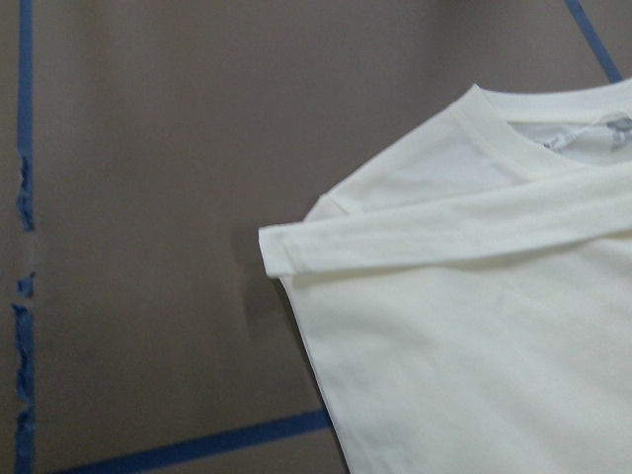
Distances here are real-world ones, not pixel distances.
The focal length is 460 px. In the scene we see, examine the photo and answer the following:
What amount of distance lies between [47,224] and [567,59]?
34.2 cm

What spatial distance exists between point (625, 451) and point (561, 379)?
0.141ft

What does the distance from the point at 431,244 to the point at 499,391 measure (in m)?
0.083

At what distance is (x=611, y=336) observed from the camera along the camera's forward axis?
0.243 meters

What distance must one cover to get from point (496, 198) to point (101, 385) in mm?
236

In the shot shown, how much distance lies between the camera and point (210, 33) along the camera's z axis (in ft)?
1.011

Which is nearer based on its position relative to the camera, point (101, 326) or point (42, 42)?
point (101, 326)

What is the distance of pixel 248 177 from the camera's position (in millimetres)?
272

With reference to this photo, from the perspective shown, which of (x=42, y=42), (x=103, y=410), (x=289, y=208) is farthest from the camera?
(x=42, y=42)

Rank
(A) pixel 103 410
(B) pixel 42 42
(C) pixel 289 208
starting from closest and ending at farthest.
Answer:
(A) pixel 103 410
(C) pixel 289 208
(B) pixel 42 42

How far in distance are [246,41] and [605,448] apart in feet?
1.026

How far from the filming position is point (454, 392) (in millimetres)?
231

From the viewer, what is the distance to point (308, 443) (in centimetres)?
22.7

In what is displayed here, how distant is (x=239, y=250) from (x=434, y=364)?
12.1 cm

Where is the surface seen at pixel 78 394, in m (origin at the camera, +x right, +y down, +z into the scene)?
(-0.119, 0.078, 0.229)

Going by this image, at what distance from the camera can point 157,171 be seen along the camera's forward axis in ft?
0.893

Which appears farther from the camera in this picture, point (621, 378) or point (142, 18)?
point (142, 18)

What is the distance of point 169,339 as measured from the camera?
9.37 inches

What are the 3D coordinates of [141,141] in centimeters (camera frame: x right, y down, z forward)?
(-10.6, -5.9, 27.9)

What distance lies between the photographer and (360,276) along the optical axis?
0.821ft

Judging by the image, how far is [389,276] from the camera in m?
0.251

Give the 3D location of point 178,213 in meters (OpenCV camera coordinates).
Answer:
(-0.079, -0.015, 0.263)
